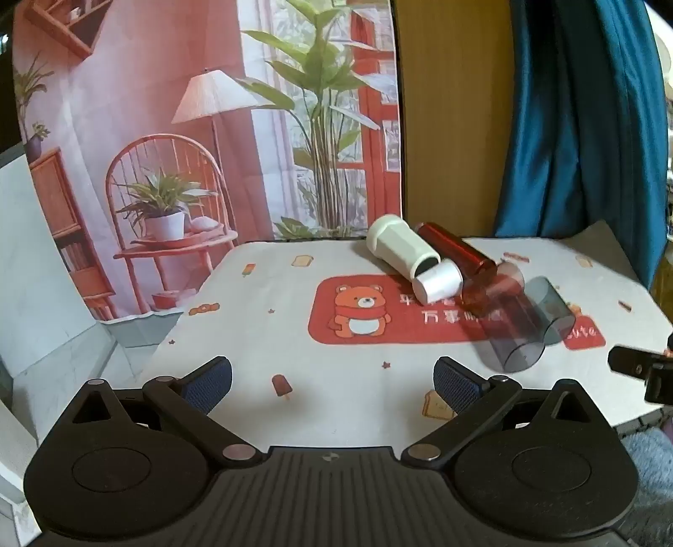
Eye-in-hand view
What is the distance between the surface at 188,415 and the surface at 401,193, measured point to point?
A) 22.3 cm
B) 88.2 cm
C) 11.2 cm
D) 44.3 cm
B) 88.2 cm
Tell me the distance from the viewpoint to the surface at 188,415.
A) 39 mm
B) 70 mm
B) 70 mm
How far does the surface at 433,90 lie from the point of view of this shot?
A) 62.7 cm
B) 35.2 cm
A) 62.7 cm
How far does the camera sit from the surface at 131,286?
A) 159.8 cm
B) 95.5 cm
B) 95.5 cm
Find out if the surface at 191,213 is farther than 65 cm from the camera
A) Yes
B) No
A) Yes
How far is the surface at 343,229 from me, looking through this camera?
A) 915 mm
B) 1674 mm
A) 915 mm
